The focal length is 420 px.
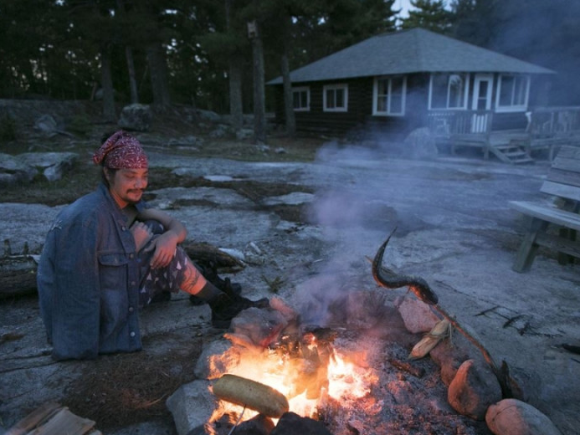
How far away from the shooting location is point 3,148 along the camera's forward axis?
1084 centimetres

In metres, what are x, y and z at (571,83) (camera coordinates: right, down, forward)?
(15.81, -7.55, 23.48)

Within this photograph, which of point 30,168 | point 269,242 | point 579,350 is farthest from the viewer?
point 30,168

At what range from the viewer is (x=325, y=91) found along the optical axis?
1915cm

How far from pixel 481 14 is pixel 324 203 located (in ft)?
85.8

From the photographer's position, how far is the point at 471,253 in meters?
4.45

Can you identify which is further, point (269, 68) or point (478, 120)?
point (269, 68)

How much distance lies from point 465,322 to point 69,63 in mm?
23404

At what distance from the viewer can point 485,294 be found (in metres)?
3.48

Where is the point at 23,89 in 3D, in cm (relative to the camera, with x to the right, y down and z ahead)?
(-1253, -600, 2000)

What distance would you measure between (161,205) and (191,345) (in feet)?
12.4

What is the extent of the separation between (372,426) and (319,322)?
962 mm

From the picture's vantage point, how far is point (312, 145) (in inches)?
662

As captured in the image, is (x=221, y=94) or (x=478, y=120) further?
(x=221, y=94)

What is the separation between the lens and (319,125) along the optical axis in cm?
1972

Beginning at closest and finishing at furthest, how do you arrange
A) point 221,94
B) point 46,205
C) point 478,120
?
point 46,205 < point 478,120 < point 221,94

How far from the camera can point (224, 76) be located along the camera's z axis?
1128 inches

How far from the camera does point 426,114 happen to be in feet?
47.2

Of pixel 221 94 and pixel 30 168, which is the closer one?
pixel 30 168

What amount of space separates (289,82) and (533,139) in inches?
388

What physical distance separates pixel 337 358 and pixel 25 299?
256 cm

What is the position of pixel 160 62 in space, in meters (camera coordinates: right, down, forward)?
(-6.14, -7.35, 20.06)

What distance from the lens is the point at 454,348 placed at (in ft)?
7.49
